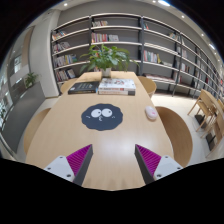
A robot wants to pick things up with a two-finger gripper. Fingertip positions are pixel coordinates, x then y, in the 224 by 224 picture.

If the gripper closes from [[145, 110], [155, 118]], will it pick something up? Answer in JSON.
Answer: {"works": false, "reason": "too_narrow"}

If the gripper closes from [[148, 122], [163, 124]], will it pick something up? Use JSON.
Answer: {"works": false, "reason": "misses"}

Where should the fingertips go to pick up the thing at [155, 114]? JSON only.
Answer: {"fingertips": [[143, 115], [158, 119]]}

